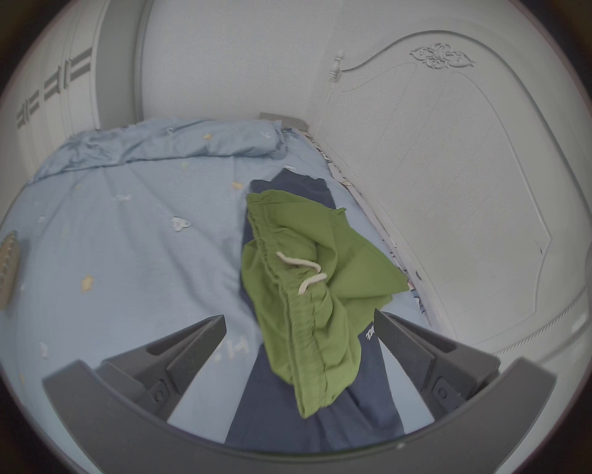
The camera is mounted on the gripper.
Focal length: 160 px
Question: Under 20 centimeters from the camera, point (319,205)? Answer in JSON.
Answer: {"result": false}

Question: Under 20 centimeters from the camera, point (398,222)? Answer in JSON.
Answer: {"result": false}

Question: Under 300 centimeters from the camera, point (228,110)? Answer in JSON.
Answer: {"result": true}

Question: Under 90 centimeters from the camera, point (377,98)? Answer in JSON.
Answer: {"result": true}

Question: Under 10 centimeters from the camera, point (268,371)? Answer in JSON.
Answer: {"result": false}

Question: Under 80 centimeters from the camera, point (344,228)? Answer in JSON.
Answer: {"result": true}

